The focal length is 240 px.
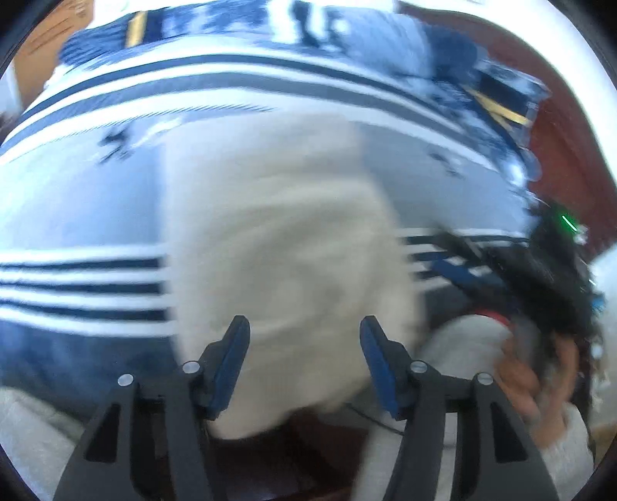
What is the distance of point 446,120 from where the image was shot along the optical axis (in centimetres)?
59.1

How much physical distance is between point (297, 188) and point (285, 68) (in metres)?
0.441

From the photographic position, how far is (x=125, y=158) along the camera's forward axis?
21.1cm

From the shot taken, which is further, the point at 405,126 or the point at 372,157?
the point at 405,126

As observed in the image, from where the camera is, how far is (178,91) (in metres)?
0.295

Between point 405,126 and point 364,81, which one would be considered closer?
point 405,126

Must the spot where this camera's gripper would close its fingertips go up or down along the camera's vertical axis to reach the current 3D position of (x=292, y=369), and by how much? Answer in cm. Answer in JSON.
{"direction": "down", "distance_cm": 5.7}

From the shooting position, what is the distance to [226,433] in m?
0.149

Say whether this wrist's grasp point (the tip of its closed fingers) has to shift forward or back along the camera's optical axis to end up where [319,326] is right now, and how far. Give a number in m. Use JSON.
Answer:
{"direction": "forward", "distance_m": 0.064}

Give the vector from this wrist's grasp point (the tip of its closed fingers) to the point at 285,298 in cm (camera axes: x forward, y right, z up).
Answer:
(6.4, -1.7, 0.1)

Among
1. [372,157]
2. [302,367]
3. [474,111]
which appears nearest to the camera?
[302,367]

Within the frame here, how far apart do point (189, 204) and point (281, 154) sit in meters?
0.106

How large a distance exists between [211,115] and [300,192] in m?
0.198

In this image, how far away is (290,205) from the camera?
0.216 metres

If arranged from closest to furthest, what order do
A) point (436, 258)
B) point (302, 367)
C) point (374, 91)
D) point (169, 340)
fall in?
point (169, 340) < point (302, 367) < point (436, 258) < point (374, 91)

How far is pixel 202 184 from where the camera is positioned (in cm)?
20.2

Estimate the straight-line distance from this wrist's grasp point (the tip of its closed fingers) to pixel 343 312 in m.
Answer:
0.079

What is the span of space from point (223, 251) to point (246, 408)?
0.439 ft

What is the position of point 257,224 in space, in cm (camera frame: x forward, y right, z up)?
(20.5, -4.2, 3.0)

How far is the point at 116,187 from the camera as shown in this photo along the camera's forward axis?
7.60 inches

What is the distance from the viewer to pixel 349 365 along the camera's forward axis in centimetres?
19.2

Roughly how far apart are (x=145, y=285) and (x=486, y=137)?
0.966m

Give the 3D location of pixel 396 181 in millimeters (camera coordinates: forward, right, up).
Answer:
(318, 134, 114)

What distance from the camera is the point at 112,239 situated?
0.172 meters

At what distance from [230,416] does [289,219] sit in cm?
18.0

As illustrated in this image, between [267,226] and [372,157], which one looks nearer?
[267,226]

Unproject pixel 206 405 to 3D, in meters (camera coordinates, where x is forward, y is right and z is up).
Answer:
(0.062, -0.032, -0.048)
